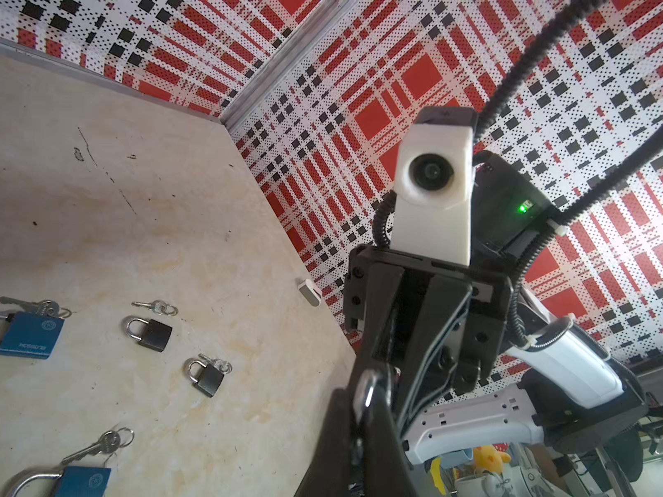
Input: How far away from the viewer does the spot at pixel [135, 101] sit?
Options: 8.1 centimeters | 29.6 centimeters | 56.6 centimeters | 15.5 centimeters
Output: 56.6 centimeters
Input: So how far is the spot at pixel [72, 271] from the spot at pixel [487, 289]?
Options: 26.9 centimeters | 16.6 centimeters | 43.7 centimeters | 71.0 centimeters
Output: 43.7 centimeters
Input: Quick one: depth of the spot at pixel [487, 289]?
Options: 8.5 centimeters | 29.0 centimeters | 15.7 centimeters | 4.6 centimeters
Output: 15.7 centimeters
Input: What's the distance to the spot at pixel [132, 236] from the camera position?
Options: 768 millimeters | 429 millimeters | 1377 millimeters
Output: 429 millimeters
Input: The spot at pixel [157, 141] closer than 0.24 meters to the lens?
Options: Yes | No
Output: No
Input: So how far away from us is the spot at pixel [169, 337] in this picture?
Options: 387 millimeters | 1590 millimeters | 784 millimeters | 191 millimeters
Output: 387 millimeters
